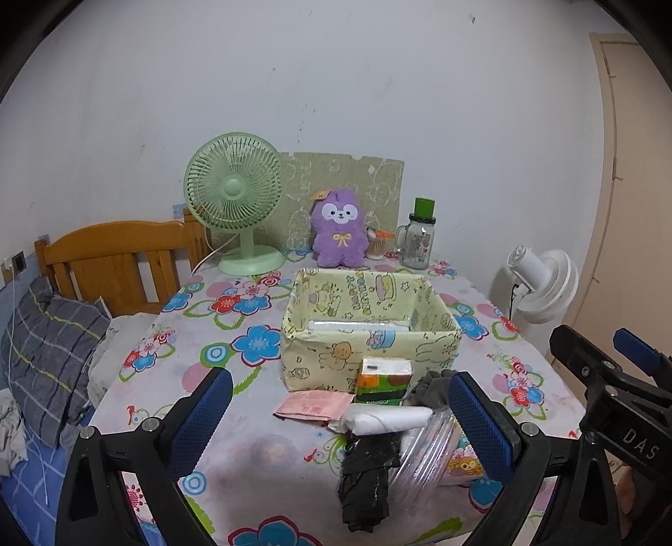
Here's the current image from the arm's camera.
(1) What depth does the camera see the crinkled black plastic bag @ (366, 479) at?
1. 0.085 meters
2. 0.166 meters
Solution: 2
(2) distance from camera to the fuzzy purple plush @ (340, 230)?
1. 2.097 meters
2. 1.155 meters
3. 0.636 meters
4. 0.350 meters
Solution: 3
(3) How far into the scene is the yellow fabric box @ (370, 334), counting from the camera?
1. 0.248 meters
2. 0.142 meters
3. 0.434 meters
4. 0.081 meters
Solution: 1
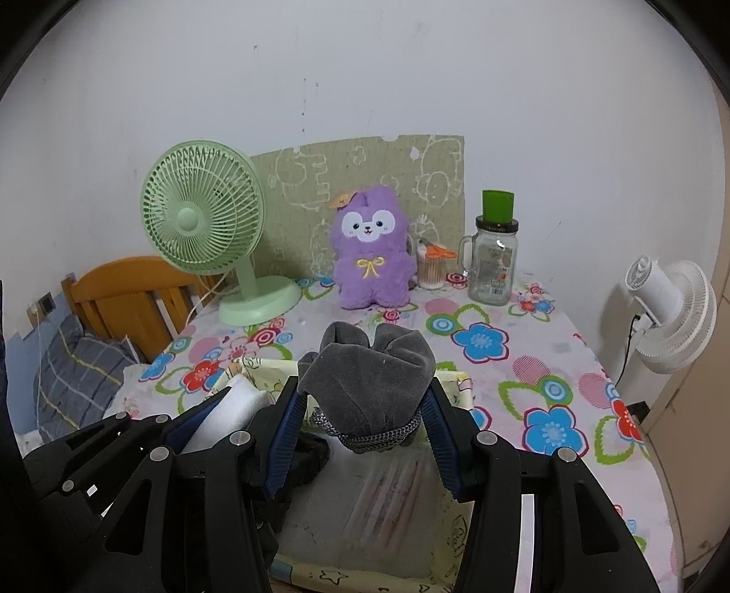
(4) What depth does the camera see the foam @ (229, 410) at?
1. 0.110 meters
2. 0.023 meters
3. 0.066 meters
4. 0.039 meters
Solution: 1
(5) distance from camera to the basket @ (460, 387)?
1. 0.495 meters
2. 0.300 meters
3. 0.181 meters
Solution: 3
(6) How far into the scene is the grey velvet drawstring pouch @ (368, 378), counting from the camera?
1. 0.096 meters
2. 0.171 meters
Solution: 1
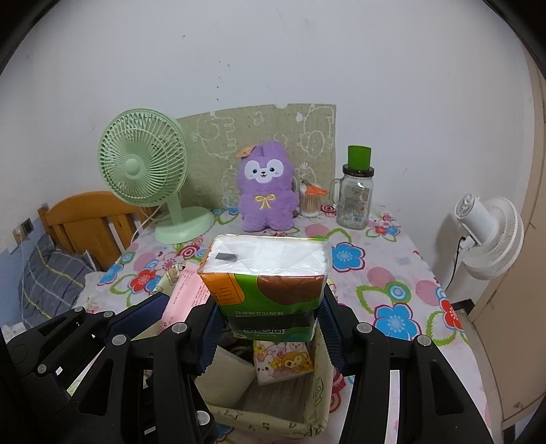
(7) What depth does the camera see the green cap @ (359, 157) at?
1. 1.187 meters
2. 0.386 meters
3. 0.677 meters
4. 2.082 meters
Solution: 2
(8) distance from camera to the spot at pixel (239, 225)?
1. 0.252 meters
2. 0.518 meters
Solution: 2
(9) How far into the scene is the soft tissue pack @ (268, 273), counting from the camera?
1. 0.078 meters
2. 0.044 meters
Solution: 1
